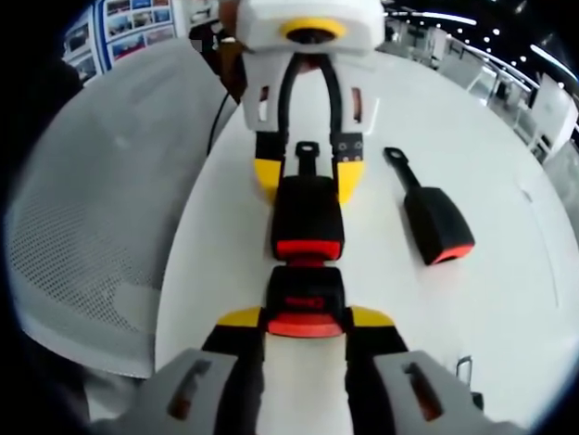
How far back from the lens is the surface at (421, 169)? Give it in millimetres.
202 millimetres.
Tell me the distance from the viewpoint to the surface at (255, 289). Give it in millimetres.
138 millimetres.
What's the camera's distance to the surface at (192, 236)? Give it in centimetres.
16.8 centimetres.
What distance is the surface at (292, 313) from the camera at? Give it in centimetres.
10.3 centimetres.
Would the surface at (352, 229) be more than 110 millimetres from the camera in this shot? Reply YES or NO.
YES.
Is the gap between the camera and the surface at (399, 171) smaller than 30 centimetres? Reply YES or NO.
YES.
